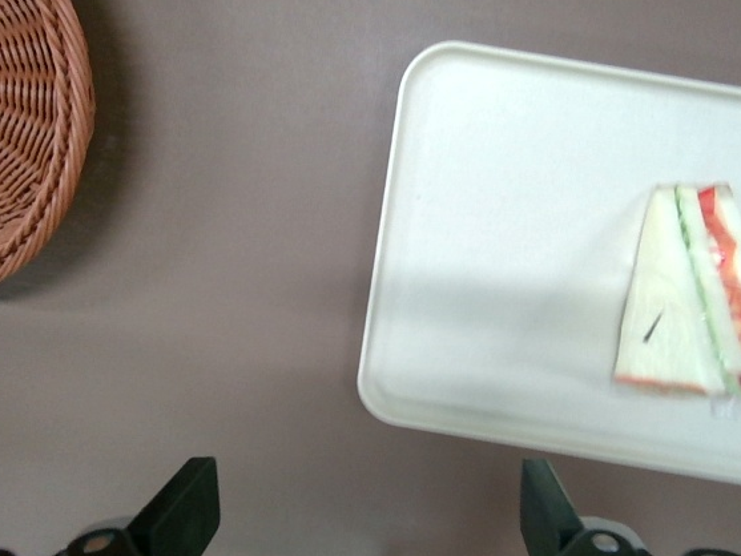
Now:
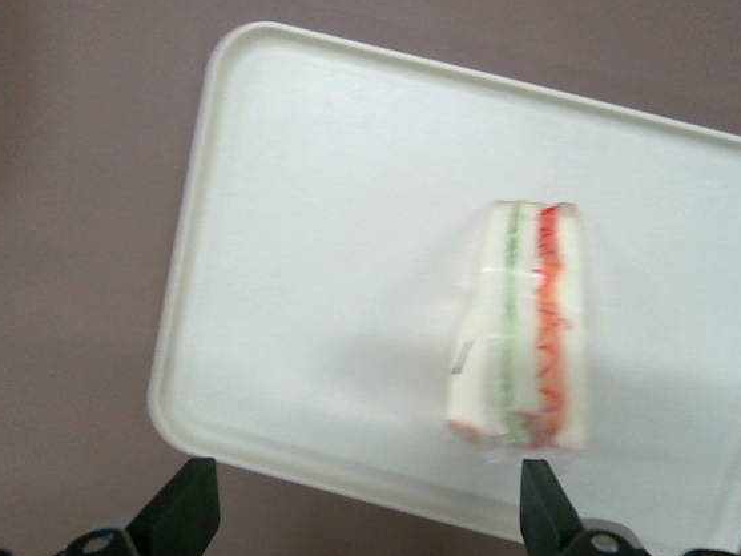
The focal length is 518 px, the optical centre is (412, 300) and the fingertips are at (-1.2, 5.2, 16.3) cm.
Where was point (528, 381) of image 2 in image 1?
[732, 346]
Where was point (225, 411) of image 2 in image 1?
[419, 386]
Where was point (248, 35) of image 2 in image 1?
[430, 55]
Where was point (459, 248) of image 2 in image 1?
[622, 229]
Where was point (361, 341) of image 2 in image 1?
[538, 317]
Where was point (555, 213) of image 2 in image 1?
[714, 194]
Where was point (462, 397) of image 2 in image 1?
[659, 361]
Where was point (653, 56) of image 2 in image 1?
out of view
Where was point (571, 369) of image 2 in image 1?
out of view
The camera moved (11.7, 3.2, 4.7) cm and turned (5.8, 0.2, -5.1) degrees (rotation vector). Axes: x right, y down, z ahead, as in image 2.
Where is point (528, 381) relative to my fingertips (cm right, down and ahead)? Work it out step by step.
Match in image 1: (732, 346)
Lens distortion: small
Without the rotation = (732, 346) rotated by (-5.8, -0.2, 5.1) degrees = (727, 428)
Shift in x = 727 − 528 = 199 px
Pixels from centre = 727 − 412 = 315 px
Depth = (focal length × move right − pixels from centre × move ahead) ÷ shift = (518 × 11.7 − 315 × 4.7) ÷ 199 = (6060.6 − 1480.5) ÷ 199 = 4580.1 ÷ 199 = 23.0 cm
Right of the camera = (x − centre x) × depth ÷ focal length = (528 − 412) × 23.0 ÷ 518 = 5.2 cm
Down from the camera = (y − centre y) × depth ÷ focal length = (381 − 300) × 23.0 ÷ 518 = 3.6 cm
Offset = (right, down, depth) − fingertips = (5.2, 3.6, 23.0) − (-1.2, 5.2, 16.3) = (6.4, -1.6, 6.7) cm
Between the fingers? no
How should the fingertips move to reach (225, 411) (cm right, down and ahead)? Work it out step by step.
Match in image 1: (419, 386)
Lens distortion: small
Without the rotation = (419, 386) rotated by (-5.8, -0.2, 5.1) degrees = (407, 441)
Shift in x = 407 − 225 = 182 px
Pixels from centre = 407 − 412 = -5 px
Depth = (focal length × move right − pixels from centre × move ahead) ÷ shift = (518 × 11.7 − (-5) × 4.7) ÷ 182 = (6060.6 − (-23.5)) ÷ 182 = 6084.1 ÷ 182 = 33.4 cm
Right of the camera = (x − centre x) × depth ÷ focal length = (225 − 412) × 33.4 ÷ 518 = -12.1 cm
Down from the camera = (y − centre y) × depth ÷ focal length = (411 − 300) × 33.4 ÷ 518 = 7.2 cm
Offset = (right, down, depth) − fingertips = (-12.1, 7.2, 33.4) − (-1.2, 5.2, 16.3) = (-10.9, 2.0, 17.1) cm
Between the fingers? no
